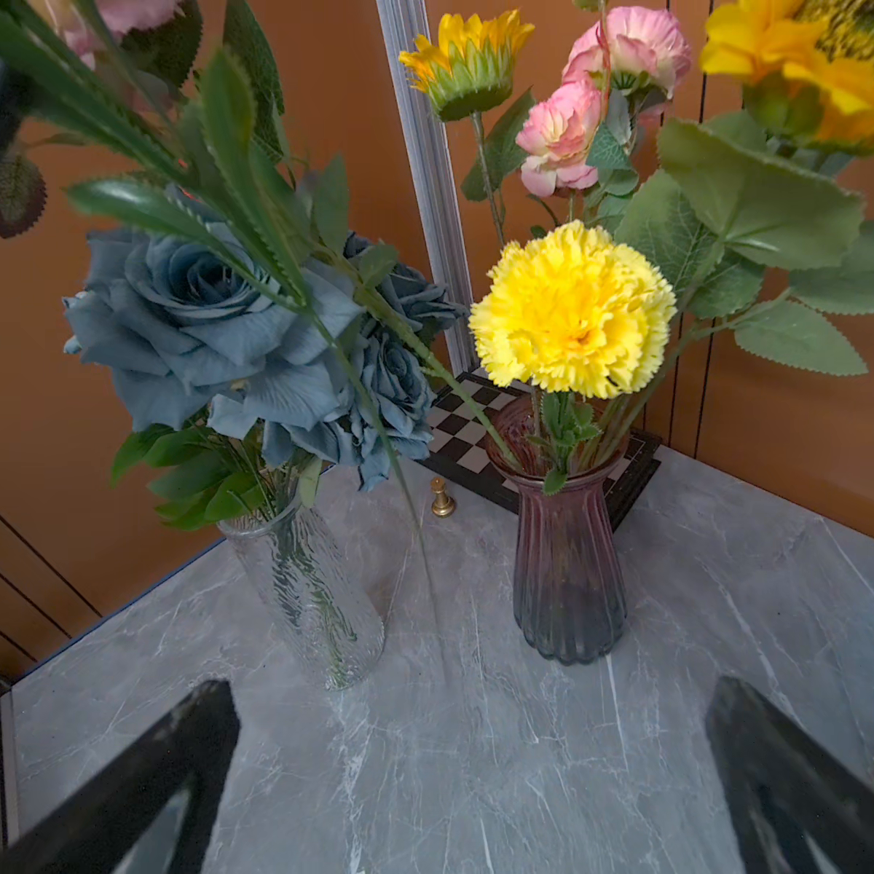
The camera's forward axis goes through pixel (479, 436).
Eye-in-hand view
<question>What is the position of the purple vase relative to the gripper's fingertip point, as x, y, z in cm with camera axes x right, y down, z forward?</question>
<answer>[7.3, 5.6, 27.6]</answer>
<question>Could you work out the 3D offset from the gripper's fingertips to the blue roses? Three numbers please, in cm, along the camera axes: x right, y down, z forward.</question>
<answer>[-9.1, -8.6, 7.6]</answer>
